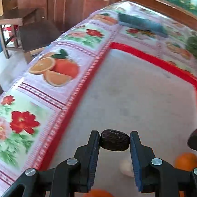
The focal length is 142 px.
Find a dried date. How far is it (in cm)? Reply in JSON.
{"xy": [115, 143], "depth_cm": 10.9}
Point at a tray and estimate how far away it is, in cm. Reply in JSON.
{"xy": [139, 96], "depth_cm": 22.5}
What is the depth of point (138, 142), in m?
0.100
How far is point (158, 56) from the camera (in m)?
0.318
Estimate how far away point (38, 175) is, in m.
0.065
